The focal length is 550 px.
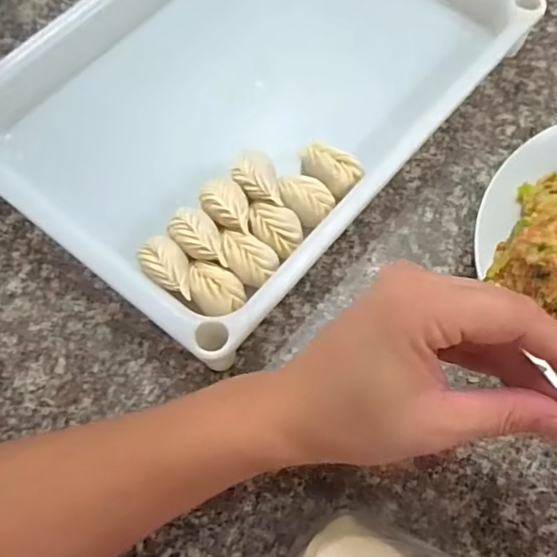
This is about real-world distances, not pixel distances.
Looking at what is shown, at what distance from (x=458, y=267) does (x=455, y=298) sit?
182 mm

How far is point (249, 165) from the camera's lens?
14.49 inches

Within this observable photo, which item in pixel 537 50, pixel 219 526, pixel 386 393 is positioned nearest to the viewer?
pixel 386 393

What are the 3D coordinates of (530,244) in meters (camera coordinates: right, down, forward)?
(0.155, -0.018, 0.334)

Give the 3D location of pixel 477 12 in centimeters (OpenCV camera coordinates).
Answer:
(15.7, -20.3, 45.5)

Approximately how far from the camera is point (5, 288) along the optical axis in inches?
15.22

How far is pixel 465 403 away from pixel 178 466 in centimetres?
13.5

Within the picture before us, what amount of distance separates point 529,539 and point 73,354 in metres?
0.31

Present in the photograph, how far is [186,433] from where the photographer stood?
10.22 inches

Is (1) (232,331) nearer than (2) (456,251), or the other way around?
(1) (232,331)

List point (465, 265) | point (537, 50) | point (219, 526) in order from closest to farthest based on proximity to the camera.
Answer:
point (219, 526) → point (465, 265) → point (537, 50)

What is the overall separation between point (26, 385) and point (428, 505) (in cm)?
26.4

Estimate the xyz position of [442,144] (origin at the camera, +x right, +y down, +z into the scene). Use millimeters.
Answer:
(128, -99, 436)

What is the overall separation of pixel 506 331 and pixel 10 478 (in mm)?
236

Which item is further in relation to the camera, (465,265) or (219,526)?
(465,265)

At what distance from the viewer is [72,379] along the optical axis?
356mm

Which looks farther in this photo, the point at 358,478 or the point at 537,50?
the point at 537,50

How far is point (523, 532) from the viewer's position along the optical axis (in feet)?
1.00

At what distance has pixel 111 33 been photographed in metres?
0.45

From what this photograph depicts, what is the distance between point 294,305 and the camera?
379 mm

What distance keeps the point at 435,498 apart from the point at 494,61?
12.15 inches

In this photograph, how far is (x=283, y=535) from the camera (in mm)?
309

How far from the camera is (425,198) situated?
415 mm
